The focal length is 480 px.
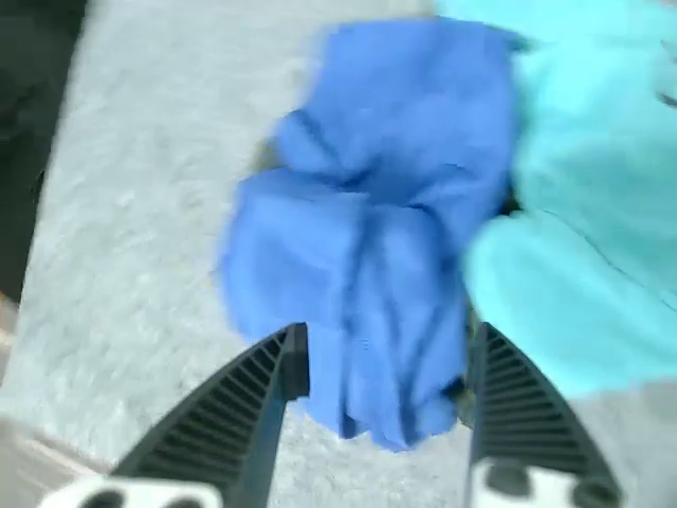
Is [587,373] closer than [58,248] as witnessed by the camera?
Yes

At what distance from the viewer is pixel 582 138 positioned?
0.812 ft

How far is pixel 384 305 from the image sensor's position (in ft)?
0.823

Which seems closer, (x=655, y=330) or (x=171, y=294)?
(x=655, y=330)

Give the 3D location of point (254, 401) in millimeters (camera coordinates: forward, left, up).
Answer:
(99, 15, -31)

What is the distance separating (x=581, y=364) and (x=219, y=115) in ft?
0.865

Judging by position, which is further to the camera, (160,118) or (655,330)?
(160,118)

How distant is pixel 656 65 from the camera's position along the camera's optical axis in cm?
23.8

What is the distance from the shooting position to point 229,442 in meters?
0.089

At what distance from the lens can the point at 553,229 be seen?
25.2 centimetres

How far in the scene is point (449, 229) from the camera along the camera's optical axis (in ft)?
0.852

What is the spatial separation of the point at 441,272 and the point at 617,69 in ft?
0.438

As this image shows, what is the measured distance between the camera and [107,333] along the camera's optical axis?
363 mm

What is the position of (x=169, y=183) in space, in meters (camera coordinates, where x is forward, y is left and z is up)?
(0.339, 0.112, 0.047)

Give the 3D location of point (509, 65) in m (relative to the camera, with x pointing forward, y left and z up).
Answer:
(0.250, -0.093, 0.096)

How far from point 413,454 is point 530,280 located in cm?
12.3

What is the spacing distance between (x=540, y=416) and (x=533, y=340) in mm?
178

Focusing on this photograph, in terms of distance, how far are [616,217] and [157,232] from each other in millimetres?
287

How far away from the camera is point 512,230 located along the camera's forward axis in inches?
10.04

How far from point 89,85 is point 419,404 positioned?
31.1 centimetres

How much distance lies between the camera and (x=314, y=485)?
300 mm
